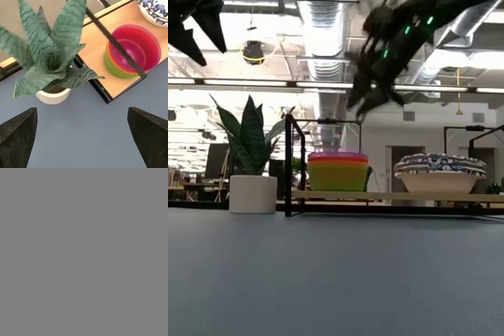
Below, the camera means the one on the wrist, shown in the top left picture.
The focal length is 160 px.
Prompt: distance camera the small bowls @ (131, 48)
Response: 413 millimeters.

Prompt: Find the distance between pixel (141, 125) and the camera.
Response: 93 millimeters.

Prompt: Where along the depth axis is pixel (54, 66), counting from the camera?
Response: 282 millimeters.

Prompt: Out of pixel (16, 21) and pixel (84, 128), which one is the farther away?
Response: Pixel (16, 21).

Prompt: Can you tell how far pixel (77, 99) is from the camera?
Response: 417 millimeters.

